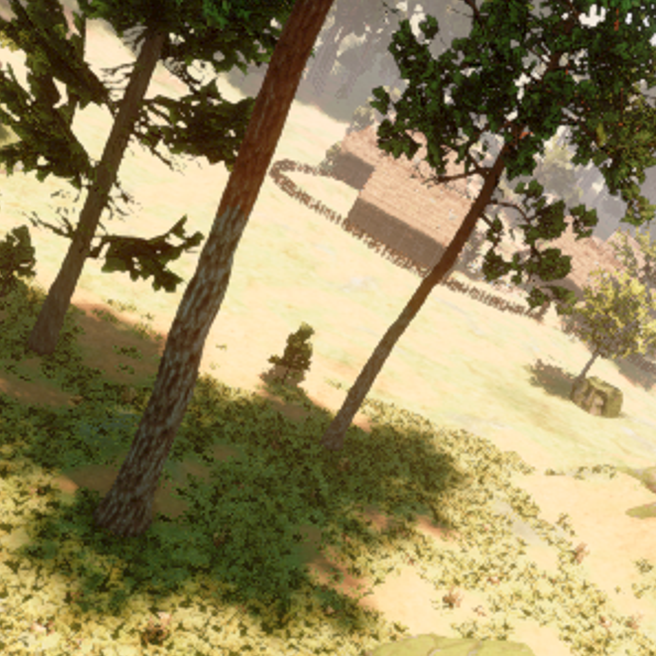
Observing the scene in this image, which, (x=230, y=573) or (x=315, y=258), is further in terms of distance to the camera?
(x=315, y=258)

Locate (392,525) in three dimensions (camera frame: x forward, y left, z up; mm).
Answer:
(27586, -2704, -7798)

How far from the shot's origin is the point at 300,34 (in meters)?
17.3

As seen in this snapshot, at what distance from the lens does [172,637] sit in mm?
18411

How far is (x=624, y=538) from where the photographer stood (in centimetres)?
2968

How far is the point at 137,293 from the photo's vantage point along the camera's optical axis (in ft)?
133

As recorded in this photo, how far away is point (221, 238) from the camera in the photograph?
741 inches

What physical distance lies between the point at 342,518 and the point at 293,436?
6064mm

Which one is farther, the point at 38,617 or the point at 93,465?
the point at 93,465

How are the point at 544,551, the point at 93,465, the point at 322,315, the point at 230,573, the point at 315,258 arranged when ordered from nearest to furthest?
1. the point at 230,573
2. the point at 93,465
3. the point at 544,551
4. the point at 322,315
5. the point at 315,258

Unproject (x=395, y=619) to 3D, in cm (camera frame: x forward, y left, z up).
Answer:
(2236, -226, -937)

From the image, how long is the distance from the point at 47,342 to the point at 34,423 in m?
5.37

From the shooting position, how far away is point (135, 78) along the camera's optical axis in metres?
26.0

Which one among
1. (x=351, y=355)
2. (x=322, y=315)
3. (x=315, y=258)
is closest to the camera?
(x=351, y=355)

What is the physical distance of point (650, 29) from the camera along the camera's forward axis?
19910 millimetres

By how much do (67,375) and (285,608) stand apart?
47.7 ft

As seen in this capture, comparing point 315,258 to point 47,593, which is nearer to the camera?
point 47,593

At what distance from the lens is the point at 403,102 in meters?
24.4

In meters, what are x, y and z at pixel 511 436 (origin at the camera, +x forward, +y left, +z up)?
(39.82, -10.86, -6.39)

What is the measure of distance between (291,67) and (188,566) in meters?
14.4

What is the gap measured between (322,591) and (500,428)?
68.6 ft

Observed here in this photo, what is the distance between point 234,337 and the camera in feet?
133

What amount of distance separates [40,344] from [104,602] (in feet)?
47.5
